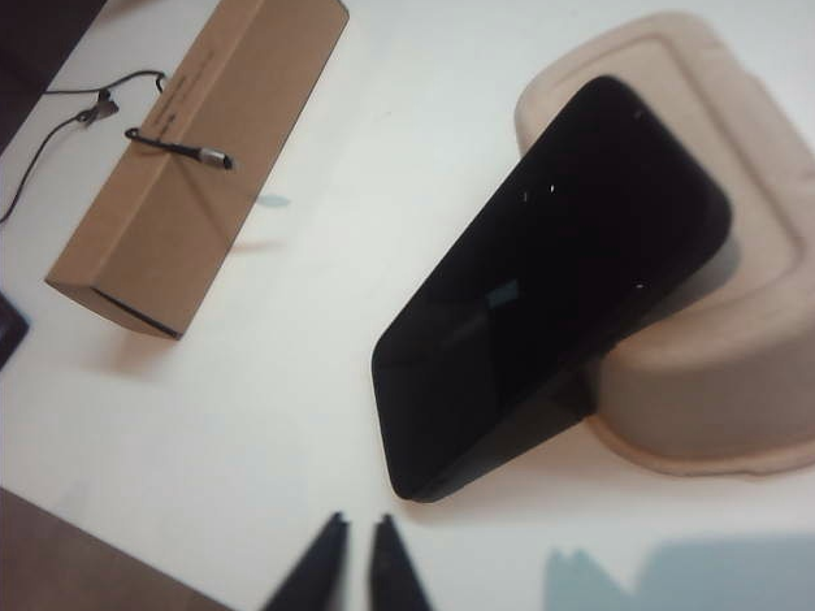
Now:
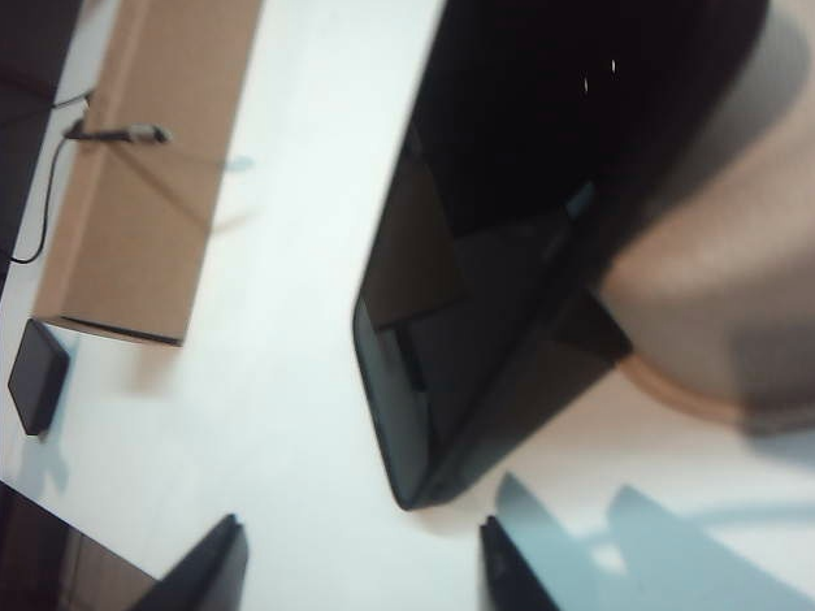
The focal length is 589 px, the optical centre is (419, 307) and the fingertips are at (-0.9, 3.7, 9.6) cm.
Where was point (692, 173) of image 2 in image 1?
[670, 304]
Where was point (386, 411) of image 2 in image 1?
[392, 423]
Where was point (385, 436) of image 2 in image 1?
[389, 441]
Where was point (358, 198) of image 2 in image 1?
[387, 256]
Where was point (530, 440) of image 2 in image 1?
[506, 463]
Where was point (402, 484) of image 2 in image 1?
[403, 477]
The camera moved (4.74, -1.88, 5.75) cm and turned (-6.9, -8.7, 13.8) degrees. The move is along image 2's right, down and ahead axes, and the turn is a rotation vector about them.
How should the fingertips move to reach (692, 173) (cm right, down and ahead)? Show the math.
Match in image 1: (670, 304)
Lens distortion: small
Without the rotation = (670, 304) rotated by (6.9, 8.7, -13.8) degrees = (770, 153)
Disparity in x = 770 - 692 = 78 px
Pixels from centre = 770 - 419 = 351 px
Depth = (focal length * move right - pixels from centre * move ahead) / disparity = (589 * 4.74 - 351 * 5.75) / 78 = (2791.86 - 2018.25) / 78 = 773.61 / 78 = 9.9 cm
Right of the camera = (x - centre x) * depth / focal length = (692 - 419) * 9.9 / 589 = 4.6 cm
Down from the camera = (y - centre y) * depth / focal length = (173 - 307) * 9.9 / 589 = -2.3 cm
From the fingertips = (right, down, depth) - fingertips = (4.6, -2.3, 9.9) - (-0.9, 3.7, 9.6) = (5.5, -6.0, 0.3) cm
Is that point where the fingertips would close? no
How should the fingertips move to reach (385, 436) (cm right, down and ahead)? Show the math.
Match in image 1: (389, 441)
Lens distortion: small
Without the rotation = (389, 441) rotated by (6.9, 8.7, -13.8) degrees = (502, 362)
Disparity in x = 502 - 385 = 117 px
Pixels from centre = 502 - 419 = 83 px
Depth = (focal length * move right - pixels from centre * move ahead) / disparity = (589 * 4.74 - 83 * 5.75) / 117 = (2791.86 - 477.25) / 117 = 2314.61 / 117 = 19.8 cm
Right of the camera = (x - centre x) * depth / focal length = (385 - 419) * 19.8 / 589 = -1.1 cm
Down from the camera = (y - centre y) * depth / focal length = (436 - 307) * 19.8 / 589 = 4.3 cm
From the fingertips = (right, down, depth) - fingertips = (-1.1, 4.3, 19.8) - (-0.9, 3.7, 9.6) = (-0.2, 0.6, 10.2) cm
Is that point where the fingertips would close? no
